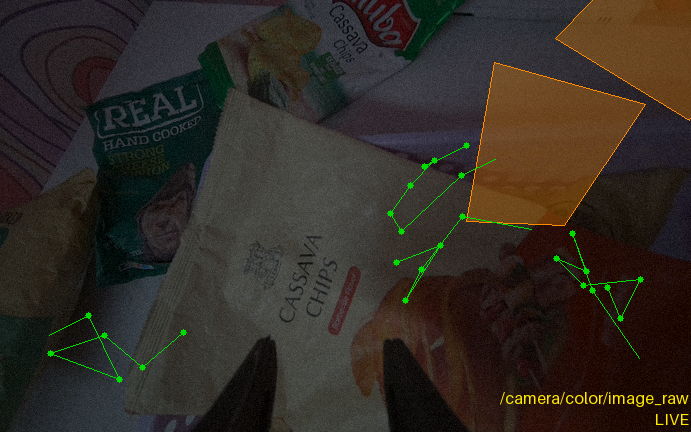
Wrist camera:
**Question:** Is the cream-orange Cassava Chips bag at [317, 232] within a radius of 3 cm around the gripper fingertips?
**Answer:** no

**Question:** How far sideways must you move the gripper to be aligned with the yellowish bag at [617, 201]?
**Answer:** 15.3 cm right

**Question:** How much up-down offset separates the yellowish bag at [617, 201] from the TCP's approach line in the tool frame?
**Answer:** 3.6 cm up

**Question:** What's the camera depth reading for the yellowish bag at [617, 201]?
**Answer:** ~13.1 cm

